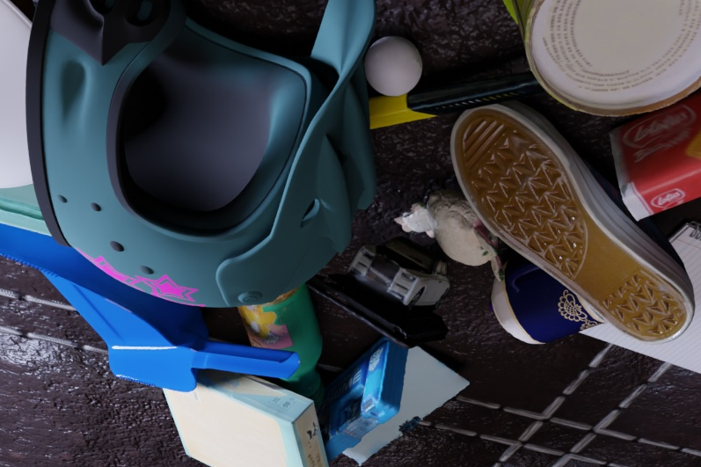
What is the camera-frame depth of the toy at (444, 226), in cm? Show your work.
Edge pixels: (399, 215), (503, 277)
True span parallel to the image plane ≈ 10.0 cm
Span in the image = √((503 − 399)² + (277 − 215)²) = 121 px
Focal length ≈ 810 px
Distance from the camera = focal length × true span ÷ span in the image = 810 × 10.0 ÷ 121 = 66.9 cm
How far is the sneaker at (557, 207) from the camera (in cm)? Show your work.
Edge pixels: (463, 113), (672, 339)
True span parallel to the image plane ≈ 23.8 cm
Span in the image = √((672 − 463)² + (339 − 113)²) = 308 px
Distance from the camera = focal length × true span ÷ span in the image = 810 × 23.8 ÷ 308 = 62.6 cm
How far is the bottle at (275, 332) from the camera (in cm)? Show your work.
Edge pixels: (280, 295), (318, 406)
True span parallel to the image plane ≈ 11.5 cm
Span in the image = √((318 − 280)² + (406 − 295)²) = 117 px
Distance from the camera = focal length × true span ÷ span in the image = 810 × 11.5 ÷ 117 = 79.6 cm
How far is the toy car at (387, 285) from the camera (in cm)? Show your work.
Edge pixels: (333, 273), (439, 340)
True span parallel to the image plane ≈ 10.4 cm
Span in the image = √((439 − 333)² + (340 − 273)²) = 125 px
Distance from the camera = focal length × true span ÷ span in the image = 810 × 10.4 ÷ 125 = 67.4 cm
